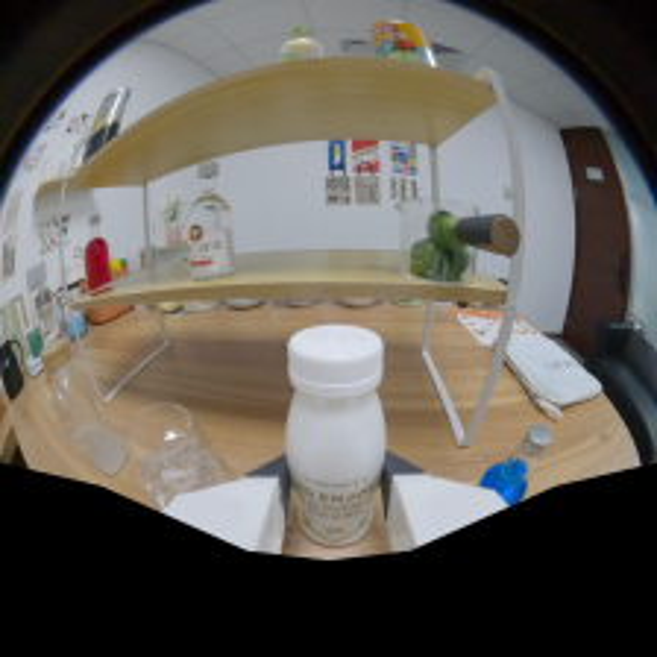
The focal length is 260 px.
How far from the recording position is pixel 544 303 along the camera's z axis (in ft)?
6.197

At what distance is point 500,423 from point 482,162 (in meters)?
2.229

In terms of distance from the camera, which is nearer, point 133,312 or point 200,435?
point 200,435

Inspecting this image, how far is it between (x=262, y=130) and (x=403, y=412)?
14.29 inches

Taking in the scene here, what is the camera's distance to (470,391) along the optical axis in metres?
0.295

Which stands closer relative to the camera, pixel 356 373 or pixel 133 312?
pixel 356 373

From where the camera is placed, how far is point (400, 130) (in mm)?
223

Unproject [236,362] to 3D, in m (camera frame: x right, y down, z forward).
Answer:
(-0.145, 0.050, 0.382)

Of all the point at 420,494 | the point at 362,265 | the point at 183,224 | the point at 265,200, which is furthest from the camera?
the point at 265,200

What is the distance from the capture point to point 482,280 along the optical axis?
0.173 m

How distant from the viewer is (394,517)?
0.078 meters

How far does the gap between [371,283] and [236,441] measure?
0.668 ft

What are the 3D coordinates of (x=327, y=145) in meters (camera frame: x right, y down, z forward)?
(-0.012, -1.421, 1.587)

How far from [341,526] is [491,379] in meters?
0.155

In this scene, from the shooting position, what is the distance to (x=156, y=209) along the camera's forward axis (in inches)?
44.48

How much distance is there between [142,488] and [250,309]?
49.7 cm

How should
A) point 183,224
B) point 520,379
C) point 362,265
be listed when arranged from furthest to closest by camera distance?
point 183,224 → point 520,379 → point 362,265

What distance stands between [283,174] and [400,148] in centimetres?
94.0

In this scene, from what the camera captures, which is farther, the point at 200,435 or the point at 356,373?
the point at 200,435

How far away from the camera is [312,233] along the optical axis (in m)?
1.887

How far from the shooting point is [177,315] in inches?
23.47

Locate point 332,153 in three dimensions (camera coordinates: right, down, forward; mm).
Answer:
(32, -1345, 1615)

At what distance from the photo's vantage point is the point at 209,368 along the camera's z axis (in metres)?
0.365
